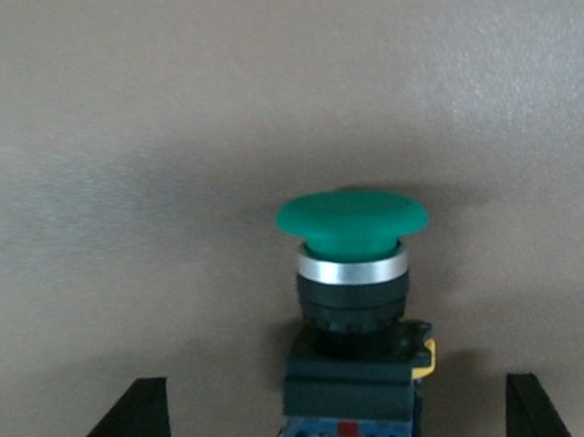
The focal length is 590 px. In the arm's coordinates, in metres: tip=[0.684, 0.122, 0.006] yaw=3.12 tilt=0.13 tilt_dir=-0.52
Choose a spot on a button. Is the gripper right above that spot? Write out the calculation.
Button: pixel (345, 339)
Where the gripper would land: (337, 387)
Error right in the image ≈ 0.006 m
Error up in the image ≈ 0.019 m
Image right, in the arm's axes = (cos(yaw), sin(yaw)) = (cos(3.12), sin(3.12)) = (-1.000, 0.022)
Image up, in the arm's axes = (-sin(yaw), cos(yaw)) = (-0.022, -1.000)
Move = error right × image right + error up × image up = 0.006 × (-1.000, 0.022) + 0.019 × (-0.022, -1.000) = (-0.006, -0.019) m
New position = tip + move = (0.684, 0.122) + (-0.006, -0.019) = (0.678, 0.103) m
Distance to move = √((-0.006)² + (-0.019)²) = 0.01992 m
Lined up (within 0.02 m)? 0.01992 < 0.02, so yes
